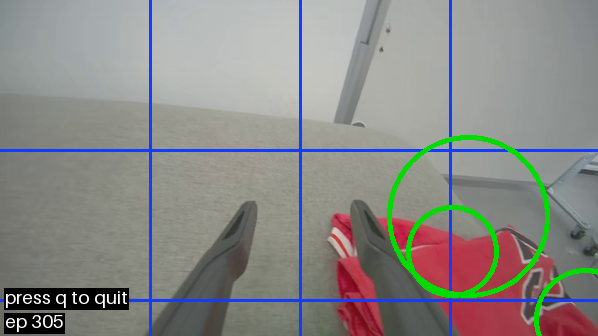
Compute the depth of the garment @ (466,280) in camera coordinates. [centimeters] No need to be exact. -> 15
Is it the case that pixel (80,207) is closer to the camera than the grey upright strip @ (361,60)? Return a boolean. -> True
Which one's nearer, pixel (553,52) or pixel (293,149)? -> pixel (293,149)
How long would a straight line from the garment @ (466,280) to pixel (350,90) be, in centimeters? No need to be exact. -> 51
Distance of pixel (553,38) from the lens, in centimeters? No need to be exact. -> 57
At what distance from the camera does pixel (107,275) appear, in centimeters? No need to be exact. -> 16
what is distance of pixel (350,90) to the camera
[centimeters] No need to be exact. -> 59
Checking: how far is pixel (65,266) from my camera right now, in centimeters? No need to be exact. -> 15
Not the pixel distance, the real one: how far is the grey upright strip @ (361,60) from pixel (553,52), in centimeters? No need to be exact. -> 55
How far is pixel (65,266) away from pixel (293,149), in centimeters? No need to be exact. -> 23
